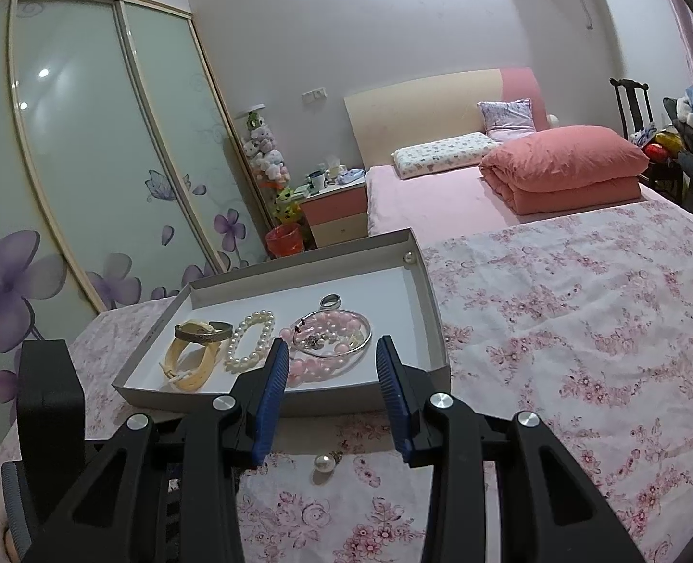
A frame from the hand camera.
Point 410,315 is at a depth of 258 mm.
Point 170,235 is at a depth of 1295 mm.
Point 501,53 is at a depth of 1448 mm.
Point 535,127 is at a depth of 1593 mm.
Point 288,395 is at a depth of 181 mm.
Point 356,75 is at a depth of 1707 mm.
